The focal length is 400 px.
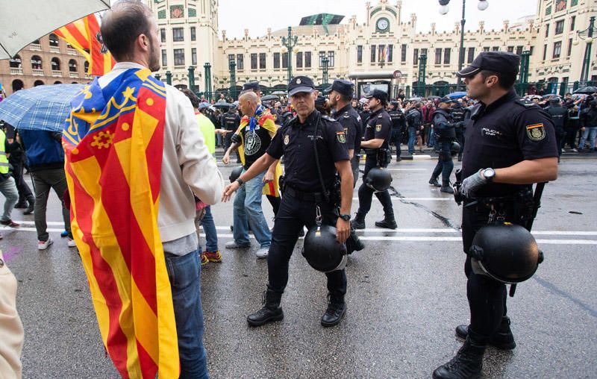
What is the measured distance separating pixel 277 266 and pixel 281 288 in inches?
8.0

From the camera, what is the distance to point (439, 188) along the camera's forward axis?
8.56m

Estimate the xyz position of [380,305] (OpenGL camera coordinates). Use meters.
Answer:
(0.73, -1.03, -3.53)

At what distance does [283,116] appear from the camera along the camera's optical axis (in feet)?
33.7

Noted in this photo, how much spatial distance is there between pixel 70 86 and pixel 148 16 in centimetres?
351

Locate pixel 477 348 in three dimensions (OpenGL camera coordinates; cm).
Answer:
(115, -102, -254)

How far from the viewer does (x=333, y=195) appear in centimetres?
314

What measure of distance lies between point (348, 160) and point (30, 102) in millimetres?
3468

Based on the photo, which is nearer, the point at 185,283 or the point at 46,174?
the point at 185,283

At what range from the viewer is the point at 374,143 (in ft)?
18.3

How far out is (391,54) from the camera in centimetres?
5512

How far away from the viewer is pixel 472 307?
2.59 m

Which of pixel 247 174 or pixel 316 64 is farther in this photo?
pixel 316 64

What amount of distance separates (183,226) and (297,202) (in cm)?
138

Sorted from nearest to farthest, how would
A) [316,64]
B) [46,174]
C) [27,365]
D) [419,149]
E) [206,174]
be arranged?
[206,174]
[27,365]
[46,174]
[419,149]
[316,64]

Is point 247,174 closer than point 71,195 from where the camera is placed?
No

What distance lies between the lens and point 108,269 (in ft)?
5.91

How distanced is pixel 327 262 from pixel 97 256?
1.66 m

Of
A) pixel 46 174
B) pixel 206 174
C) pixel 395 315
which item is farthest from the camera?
pixel 46 174

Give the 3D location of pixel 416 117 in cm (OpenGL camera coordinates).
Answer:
(426, 261, -1432)

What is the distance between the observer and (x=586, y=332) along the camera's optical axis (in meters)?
3.03

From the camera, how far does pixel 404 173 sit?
34.4 feet

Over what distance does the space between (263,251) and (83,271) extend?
2001 millimetres
